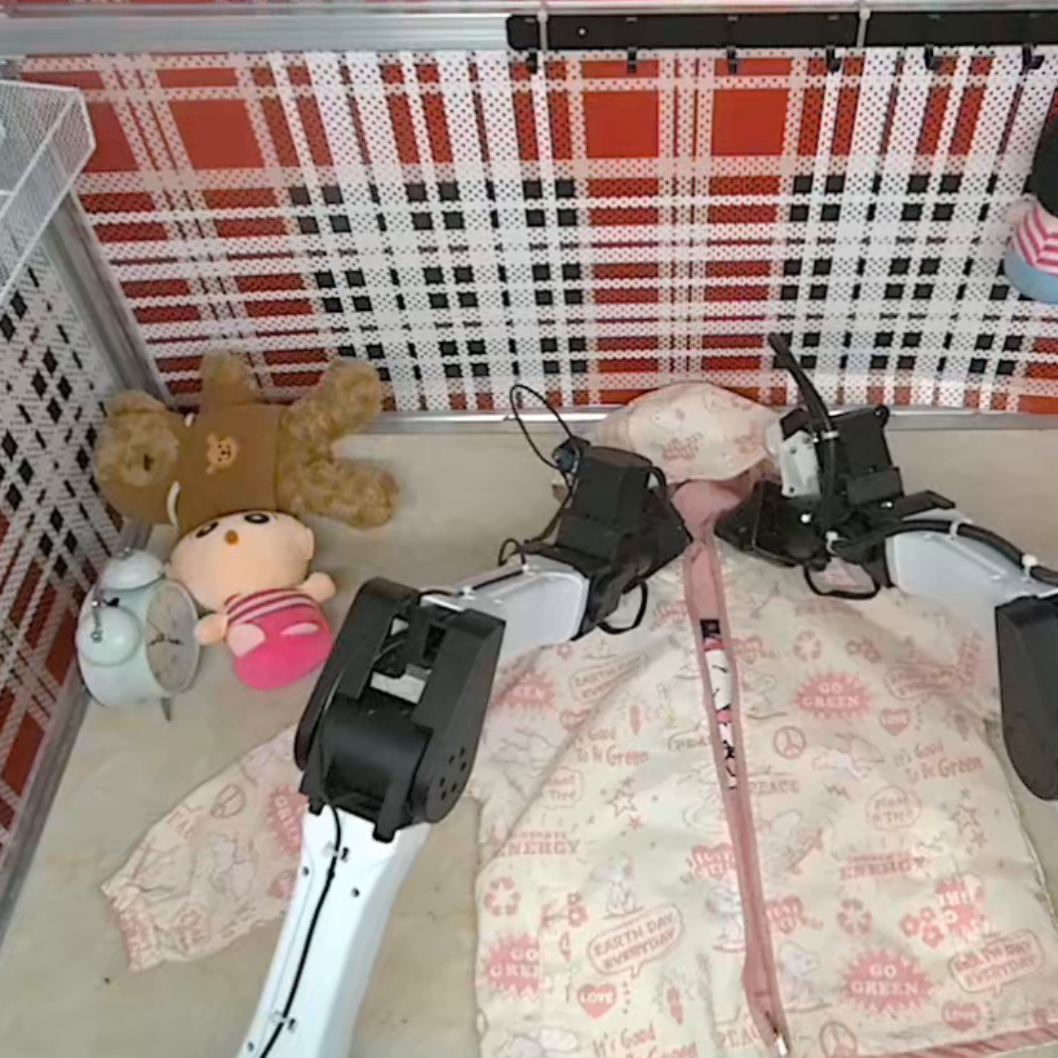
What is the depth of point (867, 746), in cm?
97.5
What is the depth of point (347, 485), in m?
1.075
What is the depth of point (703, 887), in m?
0.899
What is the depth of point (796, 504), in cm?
102.5
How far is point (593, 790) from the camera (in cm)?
95.2
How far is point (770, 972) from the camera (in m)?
0.859
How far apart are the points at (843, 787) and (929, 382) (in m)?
0.530
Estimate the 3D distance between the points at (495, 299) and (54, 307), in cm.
41.9
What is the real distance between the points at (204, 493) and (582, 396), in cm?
42.0
